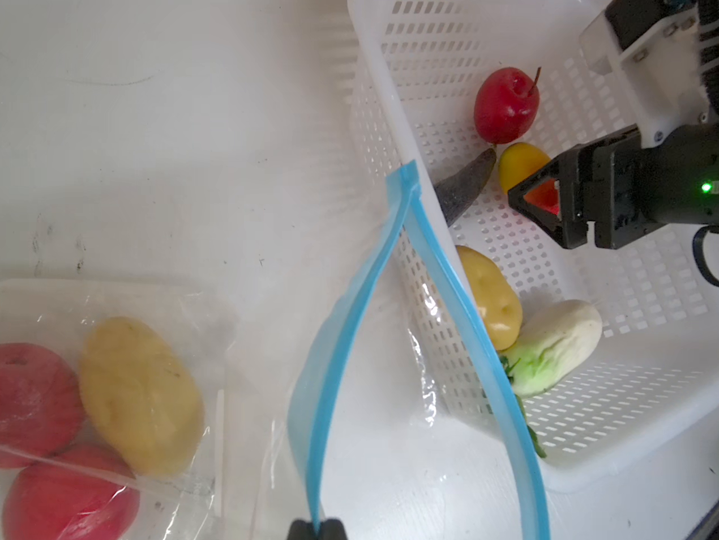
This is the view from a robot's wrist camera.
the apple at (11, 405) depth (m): 0.197
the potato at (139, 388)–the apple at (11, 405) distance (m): 0.062
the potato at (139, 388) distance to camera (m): 0.213
